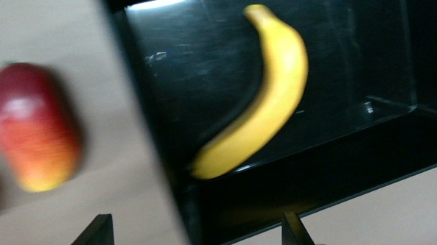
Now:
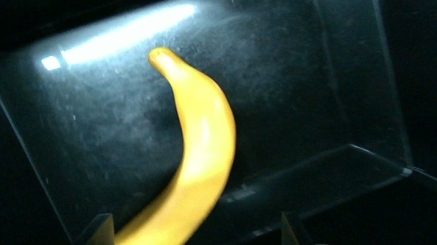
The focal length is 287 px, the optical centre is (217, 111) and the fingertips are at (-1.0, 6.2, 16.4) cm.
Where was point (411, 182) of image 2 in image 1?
[415, 114]
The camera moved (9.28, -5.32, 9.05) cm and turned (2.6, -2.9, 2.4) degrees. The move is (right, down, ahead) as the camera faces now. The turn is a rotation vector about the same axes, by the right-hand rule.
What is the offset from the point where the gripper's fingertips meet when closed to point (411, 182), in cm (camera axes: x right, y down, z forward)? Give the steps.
In image 1: (415, 114)
Lens distortion: small
Without the rotation = (415, 114) rotated by (-2.6, 2.9, -2.4) degrees = (438, 118)
Shift in y = 118 − 182 = -64 px
Pixels from centre = 118 − 111 = 7 px
Depth = (focal length × move down − pixels from centre × move ahead) / shift = (287 × (-5.32) − 7 × 9.05) / (-64) = (-1526.84 − 63.35) / (-64) = -1590.19 / (-64) = 24.8 cm
Right of the camera ≈ 17.0 cm
Down from the camera ≈ 6.2 cm
From the fingertips = (right, down, depth) − fingertips = (17.0, 6.2, 24.8) − (-1.0, 6.2, 16.4) = (18.0, 0.0, 8.4) cm
Would the fingertips close on that exact spot? no
